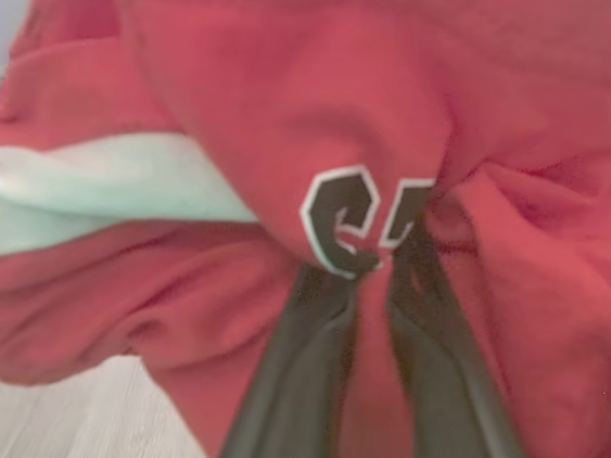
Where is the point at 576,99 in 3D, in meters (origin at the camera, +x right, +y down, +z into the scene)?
(0.046, -0.022, 0.083)

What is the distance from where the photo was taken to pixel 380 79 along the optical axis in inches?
3.05

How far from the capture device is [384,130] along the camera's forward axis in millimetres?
79

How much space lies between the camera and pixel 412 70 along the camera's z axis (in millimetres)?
79

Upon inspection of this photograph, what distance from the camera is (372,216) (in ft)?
0.278

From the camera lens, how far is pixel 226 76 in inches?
3.00

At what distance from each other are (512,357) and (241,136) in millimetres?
57

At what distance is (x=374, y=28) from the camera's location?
7.6 centimetres

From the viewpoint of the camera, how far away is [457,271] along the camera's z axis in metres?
0.094

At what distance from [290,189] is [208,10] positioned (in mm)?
28

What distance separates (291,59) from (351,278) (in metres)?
0.037

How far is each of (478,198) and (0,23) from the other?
3295mm

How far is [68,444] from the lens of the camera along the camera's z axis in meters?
0.970

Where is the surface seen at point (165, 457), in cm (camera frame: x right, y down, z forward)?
(-21.5, 35.4, 91.3)

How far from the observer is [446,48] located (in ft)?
0.255

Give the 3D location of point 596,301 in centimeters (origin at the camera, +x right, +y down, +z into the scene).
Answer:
(4.7, 1.2, 8.1)

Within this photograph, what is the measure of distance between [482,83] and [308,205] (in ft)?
0.113

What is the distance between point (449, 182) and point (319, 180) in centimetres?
2.6
